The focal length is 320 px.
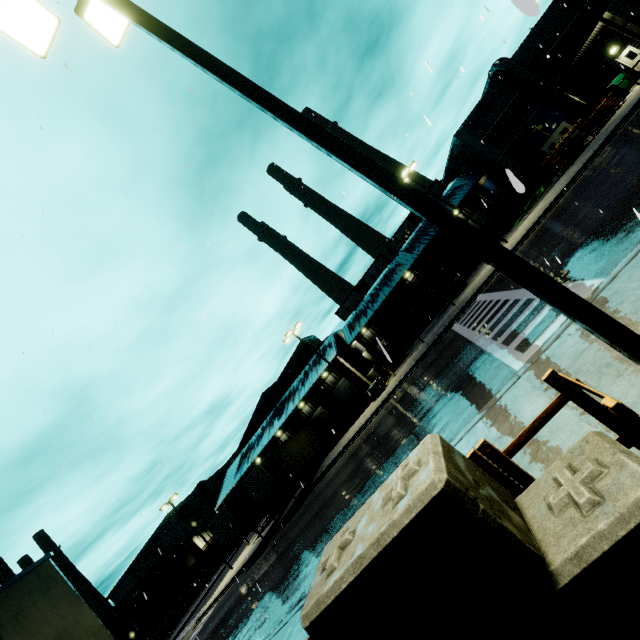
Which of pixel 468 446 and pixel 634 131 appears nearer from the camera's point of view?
pixel 468 446

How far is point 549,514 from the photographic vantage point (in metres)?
2.69

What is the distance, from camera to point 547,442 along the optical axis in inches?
187

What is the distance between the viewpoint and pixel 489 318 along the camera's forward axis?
14281 mm

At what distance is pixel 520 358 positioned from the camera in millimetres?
8398

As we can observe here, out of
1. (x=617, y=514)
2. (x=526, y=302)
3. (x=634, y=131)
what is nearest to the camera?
(x=617, y=514)

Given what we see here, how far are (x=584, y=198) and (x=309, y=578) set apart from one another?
63.0 feet

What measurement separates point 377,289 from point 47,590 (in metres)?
38.6

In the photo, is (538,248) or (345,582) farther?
(538,248)

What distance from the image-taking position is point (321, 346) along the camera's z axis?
3894 centimetres

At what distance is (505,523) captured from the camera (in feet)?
8.06

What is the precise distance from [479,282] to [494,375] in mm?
15843

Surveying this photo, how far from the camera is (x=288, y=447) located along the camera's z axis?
28.8m

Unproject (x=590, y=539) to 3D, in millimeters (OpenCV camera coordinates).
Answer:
(1909, 1549, 2258)

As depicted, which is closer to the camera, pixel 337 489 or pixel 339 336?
pixel 337 489

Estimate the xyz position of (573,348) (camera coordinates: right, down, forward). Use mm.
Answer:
(4704, 529, 5938)

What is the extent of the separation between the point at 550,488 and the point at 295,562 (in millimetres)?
14628

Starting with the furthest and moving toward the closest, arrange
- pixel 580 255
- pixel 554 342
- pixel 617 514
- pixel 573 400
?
pixel 580 255, pixel 554 342, pixel 573 400, pixel 617 514

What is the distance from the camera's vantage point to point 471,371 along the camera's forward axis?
11.2 m

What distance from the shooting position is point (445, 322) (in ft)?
78.1

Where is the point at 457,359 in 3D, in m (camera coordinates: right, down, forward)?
(6.07, 1.74, 14.12)

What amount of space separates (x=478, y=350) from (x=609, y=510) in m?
10.8

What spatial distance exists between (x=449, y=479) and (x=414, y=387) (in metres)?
16.5
